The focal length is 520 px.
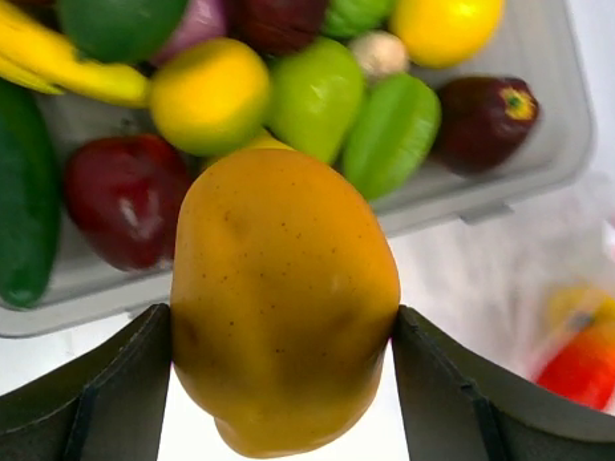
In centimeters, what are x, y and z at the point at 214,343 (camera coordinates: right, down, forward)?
(-2.3, 2.8, 12.6)

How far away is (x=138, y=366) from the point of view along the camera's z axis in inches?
4.05

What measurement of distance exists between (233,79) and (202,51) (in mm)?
30

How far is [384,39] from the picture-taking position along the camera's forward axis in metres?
0.38

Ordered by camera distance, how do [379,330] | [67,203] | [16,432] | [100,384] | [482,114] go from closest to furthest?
[16,432]
[100,384]
[379,330]
[67,203]
[482,114]

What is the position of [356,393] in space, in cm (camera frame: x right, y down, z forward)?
(1.3, 4.3, 13.5)

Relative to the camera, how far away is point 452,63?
397mm

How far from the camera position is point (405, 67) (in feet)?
1.30

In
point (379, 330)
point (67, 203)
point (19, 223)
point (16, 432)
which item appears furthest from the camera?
point (67, 203)

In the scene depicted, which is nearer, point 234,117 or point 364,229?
point 364,229

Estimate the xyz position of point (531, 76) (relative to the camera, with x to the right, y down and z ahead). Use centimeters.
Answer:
(16.5, -11.3, 38.7)

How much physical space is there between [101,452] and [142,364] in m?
0.03

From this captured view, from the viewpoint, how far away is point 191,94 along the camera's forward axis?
29.1 cm

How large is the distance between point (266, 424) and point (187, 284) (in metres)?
0.04

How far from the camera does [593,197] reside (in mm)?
472

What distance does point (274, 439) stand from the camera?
0.13m

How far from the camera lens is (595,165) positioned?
0.47 meters

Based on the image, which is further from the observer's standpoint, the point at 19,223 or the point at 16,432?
the point at 19,223

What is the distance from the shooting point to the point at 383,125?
14.55 inches

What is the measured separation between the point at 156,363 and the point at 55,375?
29mm

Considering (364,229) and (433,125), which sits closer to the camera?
(364,229)

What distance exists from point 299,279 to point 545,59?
1.090ft
